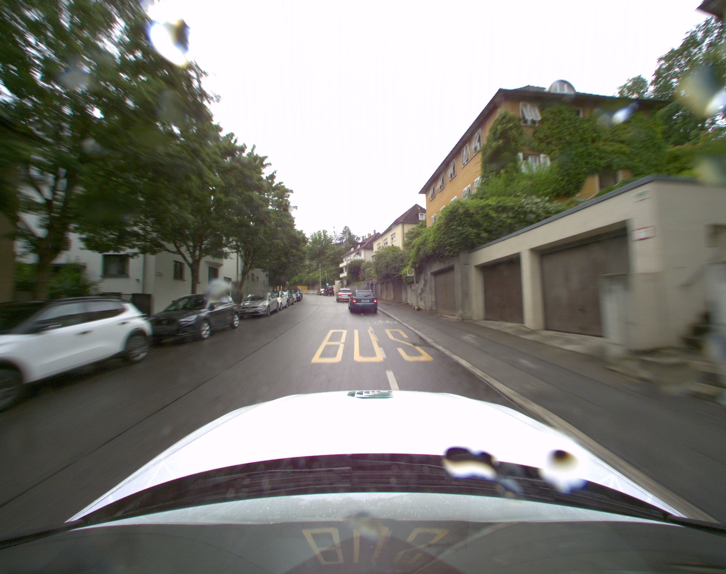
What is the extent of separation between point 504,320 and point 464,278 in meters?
2.57

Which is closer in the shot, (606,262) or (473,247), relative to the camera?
(606,262)

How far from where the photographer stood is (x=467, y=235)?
37.1ft

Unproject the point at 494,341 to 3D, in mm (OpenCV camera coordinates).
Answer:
(3377, 1377, 7021)

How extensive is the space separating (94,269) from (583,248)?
72.8 ft

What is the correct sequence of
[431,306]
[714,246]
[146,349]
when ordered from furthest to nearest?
[431,306] > [146,349] > [714,246]

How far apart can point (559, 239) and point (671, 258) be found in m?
2.25

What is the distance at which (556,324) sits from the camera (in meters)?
7.31

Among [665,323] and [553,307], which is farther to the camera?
[553,307]

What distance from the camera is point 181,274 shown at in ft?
62.0

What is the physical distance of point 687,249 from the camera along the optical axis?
4.86m

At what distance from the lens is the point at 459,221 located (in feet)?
37.1

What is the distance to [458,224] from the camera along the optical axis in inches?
449

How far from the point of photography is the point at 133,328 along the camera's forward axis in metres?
6.27

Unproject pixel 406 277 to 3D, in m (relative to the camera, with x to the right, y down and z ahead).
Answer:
(3.12, -0.69, 19.73)

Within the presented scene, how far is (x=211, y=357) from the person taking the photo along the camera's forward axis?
21.2ft

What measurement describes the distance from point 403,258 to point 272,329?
43.3ft

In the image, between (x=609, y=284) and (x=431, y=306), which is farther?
(x=431, y=306)

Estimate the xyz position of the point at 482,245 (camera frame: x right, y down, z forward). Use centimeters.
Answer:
(474, -162, 1084)

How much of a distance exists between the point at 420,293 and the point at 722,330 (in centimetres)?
1440

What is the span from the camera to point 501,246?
9289mm

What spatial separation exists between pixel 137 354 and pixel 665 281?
10713mm

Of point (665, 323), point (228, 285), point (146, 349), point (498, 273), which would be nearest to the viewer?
point (665, 323)
